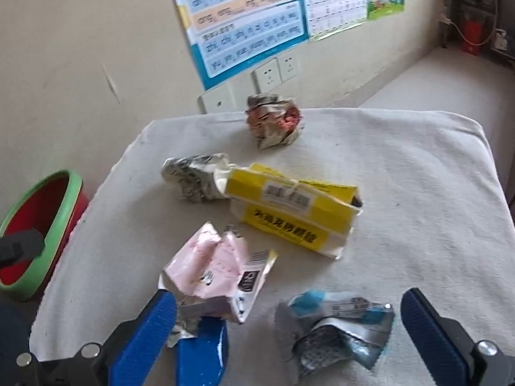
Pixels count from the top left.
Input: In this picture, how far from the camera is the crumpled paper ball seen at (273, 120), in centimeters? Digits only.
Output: 30.6
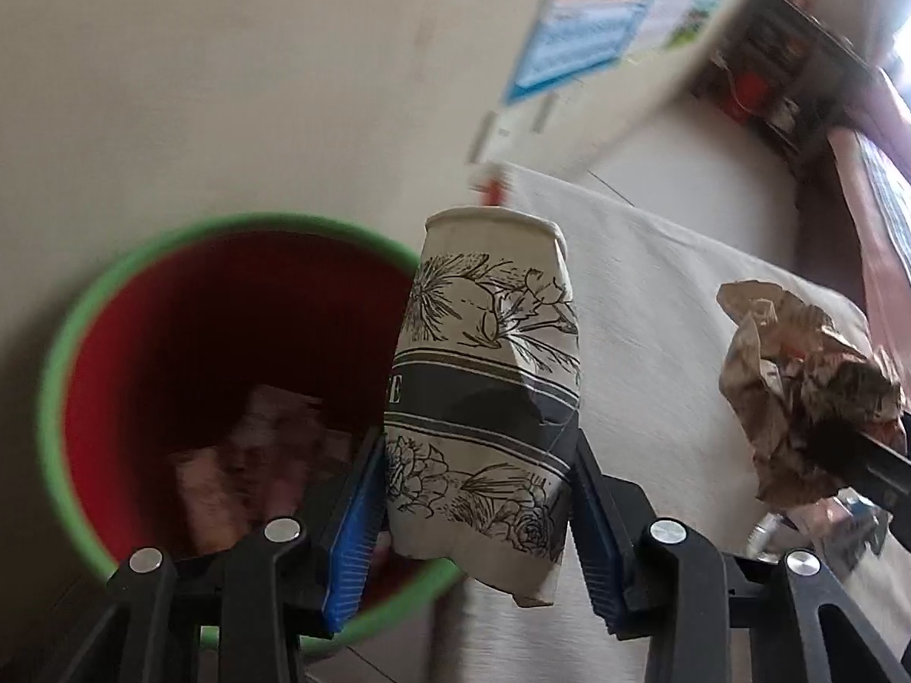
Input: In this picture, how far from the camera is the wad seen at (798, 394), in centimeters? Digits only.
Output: 13.4
